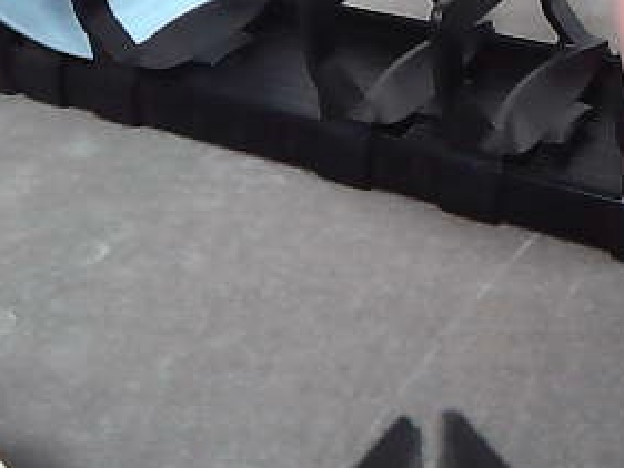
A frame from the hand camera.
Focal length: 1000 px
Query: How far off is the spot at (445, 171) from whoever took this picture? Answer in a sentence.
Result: The photo places the spot at (445, 171) at a depth of 0.364 metres.
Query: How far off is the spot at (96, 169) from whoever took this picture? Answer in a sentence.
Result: The photo places the spot at (96, 169) at a depth of 0.422 metres.
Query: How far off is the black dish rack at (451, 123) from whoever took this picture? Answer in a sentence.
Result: The photo places the black dish rack at (451, 123) at a depth of 0.357 metres.
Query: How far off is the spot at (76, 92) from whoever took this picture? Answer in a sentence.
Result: The photo places the spot at (76, 92) at a depth of 0.463 metres.
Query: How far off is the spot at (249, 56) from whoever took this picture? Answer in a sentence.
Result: The photo places the spot at (249, 56) at a depth of 0.482 metres.
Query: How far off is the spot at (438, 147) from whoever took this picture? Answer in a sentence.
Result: The photo places the spot at (438, 147) at a depth of 0.364 metres.
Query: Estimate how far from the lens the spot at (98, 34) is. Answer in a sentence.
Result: Relative to the camera, the spot at (98, 34) sits at a depth of 0.441 metres.
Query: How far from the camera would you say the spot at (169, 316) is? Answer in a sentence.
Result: The spot at (169, 316) has a depth from the camera of 0.339 metres.
